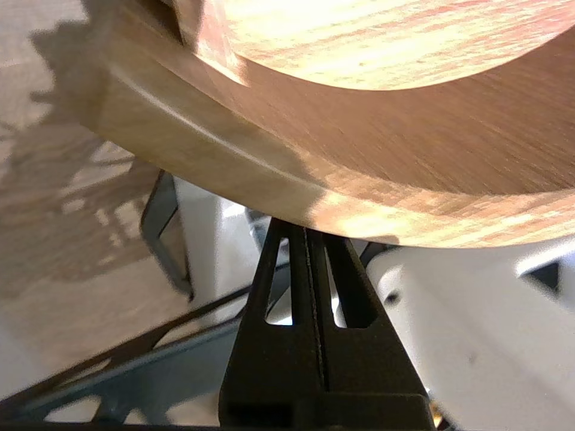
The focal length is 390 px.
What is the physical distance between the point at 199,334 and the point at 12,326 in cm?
86.7

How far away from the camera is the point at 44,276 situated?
83.1 cm

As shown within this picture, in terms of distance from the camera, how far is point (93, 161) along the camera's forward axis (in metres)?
0.720

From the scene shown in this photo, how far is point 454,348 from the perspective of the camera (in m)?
0.236

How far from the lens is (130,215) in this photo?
2.638ft

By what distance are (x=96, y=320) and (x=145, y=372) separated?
787 millimetres

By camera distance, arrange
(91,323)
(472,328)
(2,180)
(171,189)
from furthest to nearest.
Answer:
(91,323), (2,180), (171,189), (472,328)

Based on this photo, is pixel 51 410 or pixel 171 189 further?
pixel 171 189

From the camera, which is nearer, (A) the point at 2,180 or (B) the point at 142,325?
(A) the point at 2,180

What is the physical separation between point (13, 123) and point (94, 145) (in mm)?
133

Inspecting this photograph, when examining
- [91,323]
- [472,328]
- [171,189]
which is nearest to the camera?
[472,328]

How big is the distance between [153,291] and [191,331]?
0.723m

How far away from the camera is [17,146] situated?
26.57 inches

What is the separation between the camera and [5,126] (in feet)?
2.144

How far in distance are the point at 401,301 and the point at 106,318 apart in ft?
2.847

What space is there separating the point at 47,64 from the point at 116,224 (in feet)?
1.073

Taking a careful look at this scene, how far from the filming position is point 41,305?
34.05 inches

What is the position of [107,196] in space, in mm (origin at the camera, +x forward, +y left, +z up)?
(766, 361, 38)

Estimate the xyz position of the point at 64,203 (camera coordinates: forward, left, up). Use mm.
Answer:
(754, 443, 23)

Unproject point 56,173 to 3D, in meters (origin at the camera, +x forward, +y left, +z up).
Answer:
(0.717, 0.437, 0.080)

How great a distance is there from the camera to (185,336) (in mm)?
263

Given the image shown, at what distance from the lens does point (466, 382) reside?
0.233m

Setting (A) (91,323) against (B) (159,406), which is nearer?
(B) (159,406)
